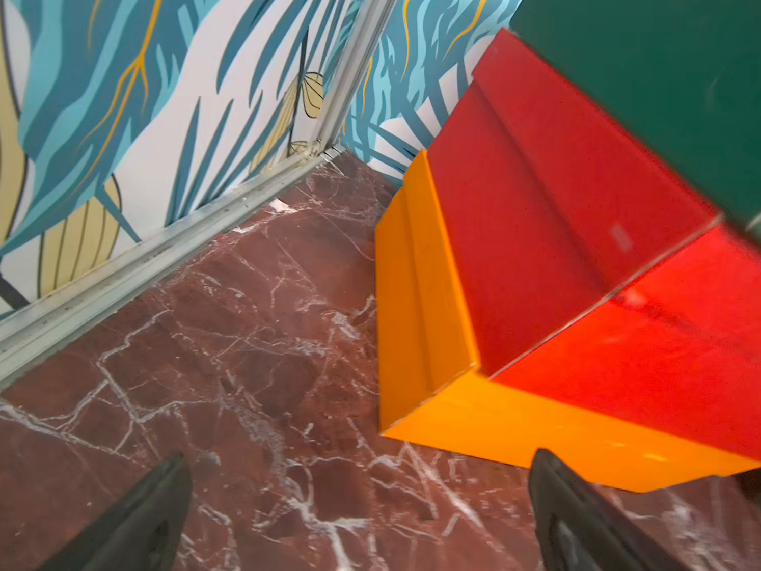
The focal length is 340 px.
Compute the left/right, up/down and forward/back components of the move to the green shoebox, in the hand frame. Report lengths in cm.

Looks like 13.7cm right, 9.9cm up and 9.4cm forward.

